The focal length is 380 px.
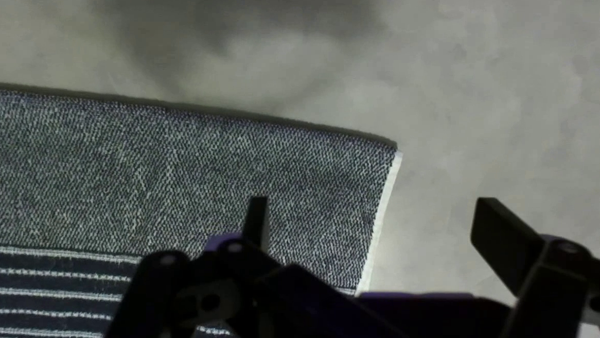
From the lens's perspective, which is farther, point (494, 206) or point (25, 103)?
point (25, 103)

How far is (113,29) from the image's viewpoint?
0.311 m

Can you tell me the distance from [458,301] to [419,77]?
0.270 metres

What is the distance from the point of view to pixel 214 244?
1.077ft

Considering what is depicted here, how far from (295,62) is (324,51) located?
0.026m

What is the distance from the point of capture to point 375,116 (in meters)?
0.336

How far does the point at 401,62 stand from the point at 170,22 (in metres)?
0.197

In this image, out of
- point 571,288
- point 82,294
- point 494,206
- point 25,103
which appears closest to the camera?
point 571,288

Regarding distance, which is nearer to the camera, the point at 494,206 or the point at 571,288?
the point at 571,288

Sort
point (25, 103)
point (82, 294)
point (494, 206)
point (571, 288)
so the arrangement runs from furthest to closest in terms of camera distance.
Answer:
point (82, 294), point (25, 103), point (494, 206), point (571, 288)

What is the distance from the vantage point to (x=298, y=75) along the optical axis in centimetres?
32.5

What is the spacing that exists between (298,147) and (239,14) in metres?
0.120

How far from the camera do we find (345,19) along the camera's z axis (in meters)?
0.317

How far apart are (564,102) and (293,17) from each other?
0.258 meters

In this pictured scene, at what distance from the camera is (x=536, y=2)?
0.324m

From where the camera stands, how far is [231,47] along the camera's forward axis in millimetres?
318

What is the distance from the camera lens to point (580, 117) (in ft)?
1.143

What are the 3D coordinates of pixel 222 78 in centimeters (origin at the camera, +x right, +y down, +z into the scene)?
(-6.7, -7.7, 32.3)

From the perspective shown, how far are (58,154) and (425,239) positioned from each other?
0.337 m

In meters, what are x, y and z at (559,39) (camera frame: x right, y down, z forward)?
(0.229, -0.114, 0.332)

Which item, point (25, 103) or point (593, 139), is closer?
point (25, 103)

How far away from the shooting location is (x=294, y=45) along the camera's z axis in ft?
1.050

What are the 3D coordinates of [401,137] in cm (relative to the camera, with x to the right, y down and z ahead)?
(9.2, -2.8, 34.1)
